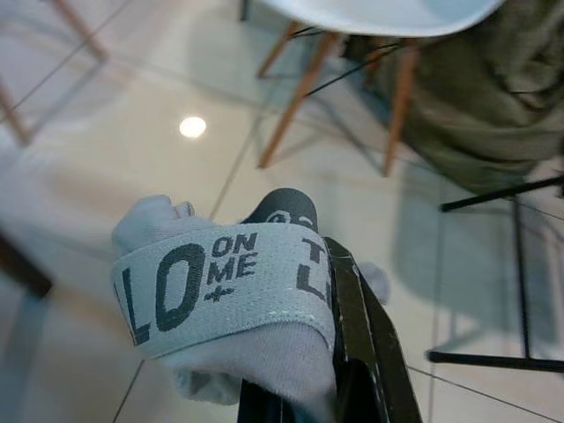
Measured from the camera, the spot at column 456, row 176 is 1.01 m away.
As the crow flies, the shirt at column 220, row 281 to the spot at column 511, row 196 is 0.97 m.
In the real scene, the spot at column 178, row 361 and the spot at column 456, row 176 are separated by 1.08 m, point to point.
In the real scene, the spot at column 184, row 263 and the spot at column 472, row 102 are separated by 0.96 m, point to point.
